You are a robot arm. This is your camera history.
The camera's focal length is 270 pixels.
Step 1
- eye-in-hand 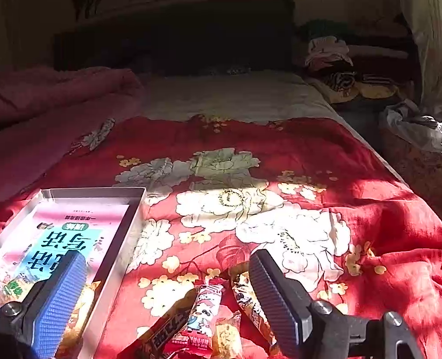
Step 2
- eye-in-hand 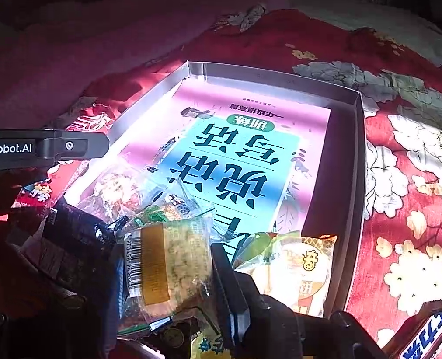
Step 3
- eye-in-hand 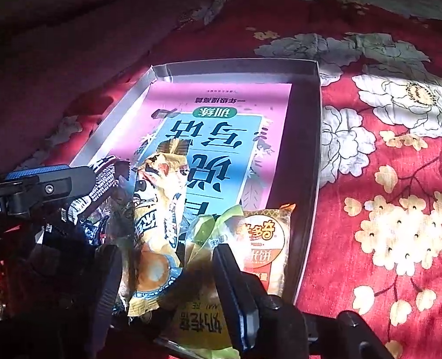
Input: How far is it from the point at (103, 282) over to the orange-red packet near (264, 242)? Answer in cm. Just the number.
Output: 10.2
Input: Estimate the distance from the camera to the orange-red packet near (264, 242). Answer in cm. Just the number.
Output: 15.9
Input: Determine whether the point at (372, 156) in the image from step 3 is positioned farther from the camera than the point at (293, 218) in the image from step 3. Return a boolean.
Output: true
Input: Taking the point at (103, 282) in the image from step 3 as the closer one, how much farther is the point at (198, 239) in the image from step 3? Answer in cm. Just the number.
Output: 6.4
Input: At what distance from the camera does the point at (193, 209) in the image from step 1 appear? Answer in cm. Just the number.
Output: 41.1
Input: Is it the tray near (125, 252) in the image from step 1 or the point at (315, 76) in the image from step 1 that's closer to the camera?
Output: tray near (125, 252) in the image from step 1
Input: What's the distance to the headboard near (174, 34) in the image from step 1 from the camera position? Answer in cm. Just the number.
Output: 196.4
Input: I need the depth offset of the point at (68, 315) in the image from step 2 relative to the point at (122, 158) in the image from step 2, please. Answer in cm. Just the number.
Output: -18.7
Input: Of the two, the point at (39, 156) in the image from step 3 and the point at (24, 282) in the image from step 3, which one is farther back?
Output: point at (39, 156) in the image from step 3
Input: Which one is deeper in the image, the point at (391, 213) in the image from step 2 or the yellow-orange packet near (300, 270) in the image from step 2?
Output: point at (391, 213) in the image from step 2
